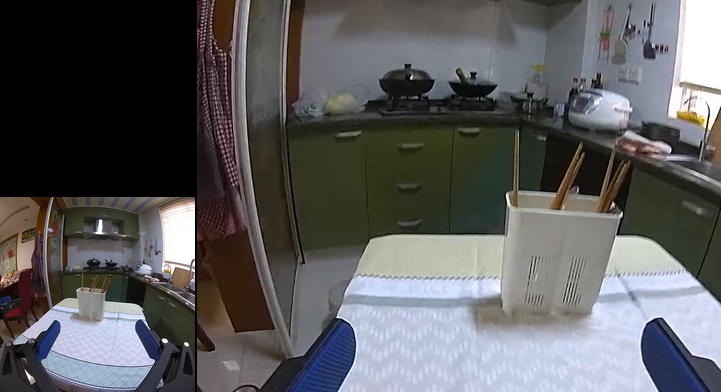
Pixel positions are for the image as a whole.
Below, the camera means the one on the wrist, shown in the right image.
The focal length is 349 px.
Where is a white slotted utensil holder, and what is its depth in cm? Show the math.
Pixel: (560, 251)
Opposite edges: (503, 250), (609, 258)
Apparent size = √((609 − 503)² + (258 − 250)²) = 106 px
Actual size ≈ 13.9 cm
Depth = focal length × actual size ÷ apparent size = 349 × 13.9 ÷ 106 = 45.8 cm
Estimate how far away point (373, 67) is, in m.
1.928
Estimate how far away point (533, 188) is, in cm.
190.2
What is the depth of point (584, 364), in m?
0.388
